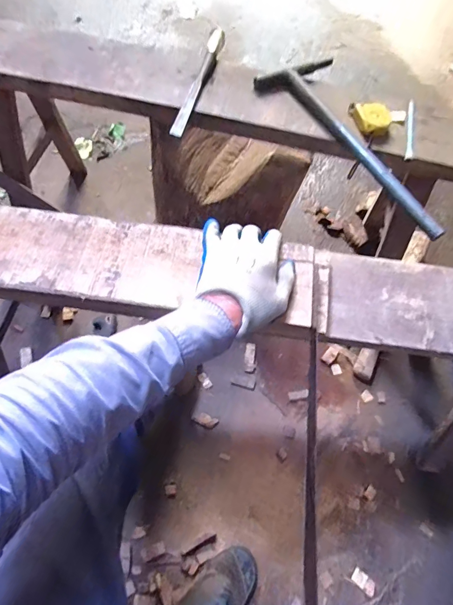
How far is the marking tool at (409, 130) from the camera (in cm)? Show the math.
Edge pixels: (410, 99), (408, 160)
Real size across the view ≈ 10.6 cm
Size in pixels = √((410 - 408)² + (160 - 99)²) = 61 px
Focal length ≈ 370 px
Distance = focal length · real size / size in pixels = 370 · 10.6 / 61 = 64.3 cm
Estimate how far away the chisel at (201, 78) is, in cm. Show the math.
Edge pixels: (221, 29), (175, 137)
Real size across the view ≈ 20.5 cm
Size in pixels = √((221 - 175)² + (137 - 29)²) = 117 px
Distance = focal length · real size / size in pixels = 370 · 20.5 / 117 = 64.8 cm
